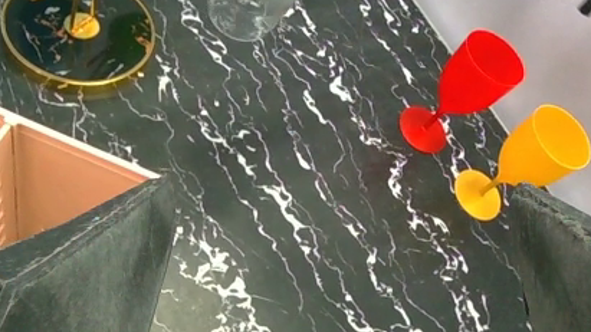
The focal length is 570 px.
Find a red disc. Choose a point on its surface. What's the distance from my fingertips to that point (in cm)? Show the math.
Where the fingertips would meet: pixel (339, 194), depth: about 14.9 cm
Red disc: pixel (424, 132), depth: about 78.2 cm
Ahead = object depth - fingertip depth = 78.2 - 14.9 = 63.3 cm
Right of the fingertips: about 11.1 cm
Down from the fingertips: about -0.5 cm
Total distance = sqrt(ahead^2 + right^2 + down^2) = sqrt(63.3^2 + 11.1^2 + (-0.5)^2) = 64.3 cm
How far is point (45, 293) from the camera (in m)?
0.086
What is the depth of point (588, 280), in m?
0.098
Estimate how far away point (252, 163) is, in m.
0.643
